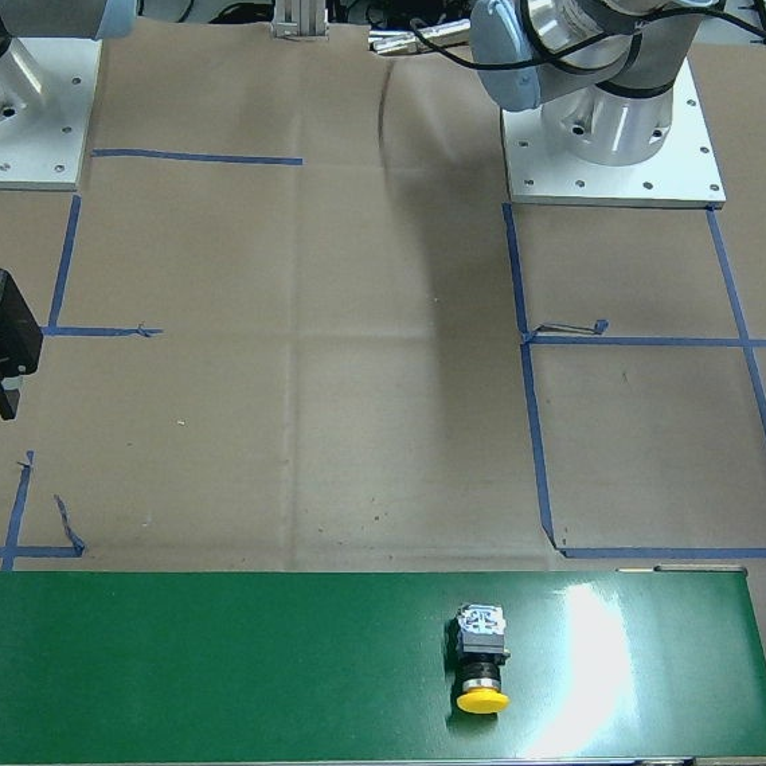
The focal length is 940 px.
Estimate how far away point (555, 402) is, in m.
0.95
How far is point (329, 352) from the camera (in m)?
0.96
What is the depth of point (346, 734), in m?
0.71
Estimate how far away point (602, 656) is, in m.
0.75
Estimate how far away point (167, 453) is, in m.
0.90
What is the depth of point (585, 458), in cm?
91.7
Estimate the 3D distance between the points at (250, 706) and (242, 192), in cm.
59.3
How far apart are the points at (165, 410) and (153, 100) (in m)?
0.44
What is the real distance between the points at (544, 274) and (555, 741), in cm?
51.6
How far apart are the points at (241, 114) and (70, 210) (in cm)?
24.0
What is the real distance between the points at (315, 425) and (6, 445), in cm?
29.7
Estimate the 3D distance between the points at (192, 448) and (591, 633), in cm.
40.6
